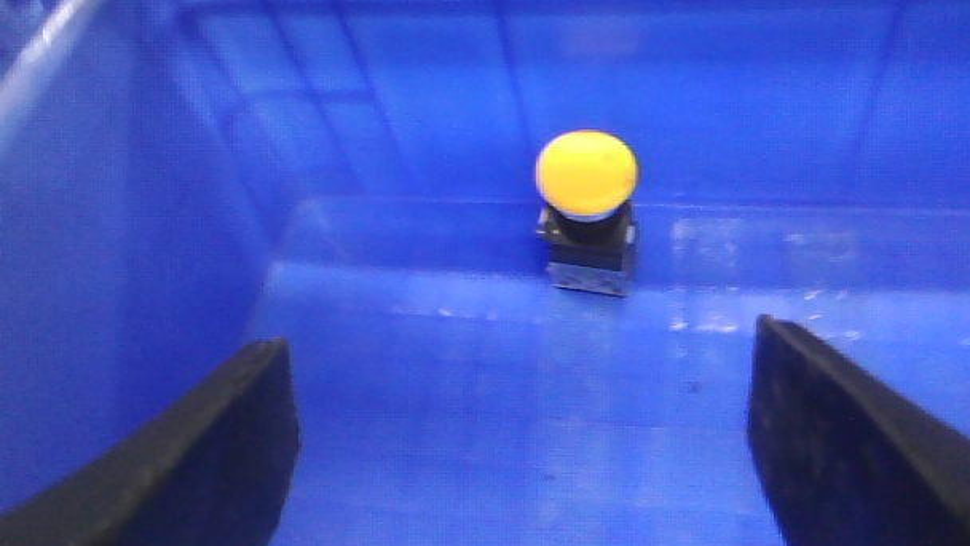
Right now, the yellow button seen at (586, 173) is 18.9 centimetres from the gripper tips.
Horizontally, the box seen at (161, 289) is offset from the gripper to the left.
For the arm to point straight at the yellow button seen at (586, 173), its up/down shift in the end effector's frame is 3.5 centimetres down.
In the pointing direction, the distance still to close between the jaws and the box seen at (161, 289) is 17.7 centimetres.
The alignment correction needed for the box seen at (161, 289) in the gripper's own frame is 14.0 centimetres left and 8.1 centimetres down.
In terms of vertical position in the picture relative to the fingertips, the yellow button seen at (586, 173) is further up.
